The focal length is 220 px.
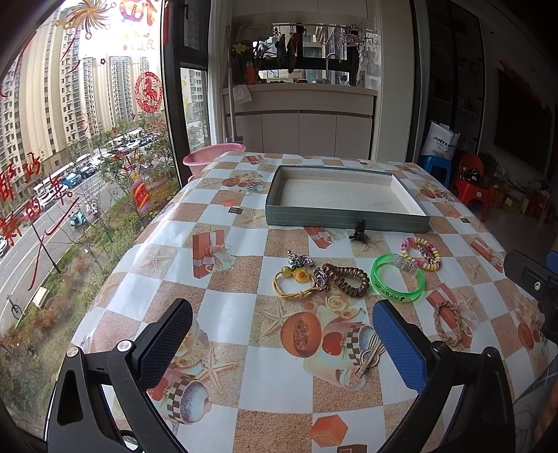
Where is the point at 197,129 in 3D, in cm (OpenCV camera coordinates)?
(-64.1, -82.8, 140.0)

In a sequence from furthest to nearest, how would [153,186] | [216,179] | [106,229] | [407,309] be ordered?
[153,186] > [106,229] > [216,179] > [407,309]

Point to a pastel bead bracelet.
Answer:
(421, 253)

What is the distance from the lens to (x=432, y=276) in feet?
0.824

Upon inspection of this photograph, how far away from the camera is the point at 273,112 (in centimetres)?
143.5

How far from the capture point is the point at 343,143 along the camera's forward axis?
1.541 metres

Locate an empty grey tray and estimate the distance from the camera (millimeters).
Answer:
[345,221], 336 millimeters

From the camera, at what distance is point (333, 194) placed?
444 millimetres

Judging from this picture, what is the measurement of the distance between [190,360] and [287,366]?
0.312 ft

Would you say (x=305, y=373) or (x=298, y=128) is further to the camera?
(x=298, y=128)

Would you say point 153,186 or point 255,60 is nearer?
point 153,186

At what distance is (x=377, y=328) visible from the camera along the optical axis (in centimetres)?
9.9

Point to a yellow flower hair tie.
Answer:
(294,283)

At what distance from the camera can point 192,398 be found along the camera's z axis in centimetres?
14.2

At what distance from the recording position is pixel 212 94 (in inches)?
52.08

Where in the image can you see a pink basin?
(212,156)

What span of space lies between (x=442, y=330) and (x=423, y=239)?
0.533 ft

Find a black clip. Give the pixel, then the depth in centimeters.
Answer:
(358, 232), 31.3 centimeters

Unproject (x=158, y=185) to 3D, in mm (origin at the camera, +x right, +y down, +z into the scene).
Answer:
(-711, -305, 1075)

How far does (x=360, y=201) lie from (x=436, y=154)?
5.220ft

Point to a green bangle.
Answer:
(398,279)

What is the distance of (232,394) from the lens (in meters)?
0.150

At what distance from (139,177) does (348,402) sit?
3.886ft
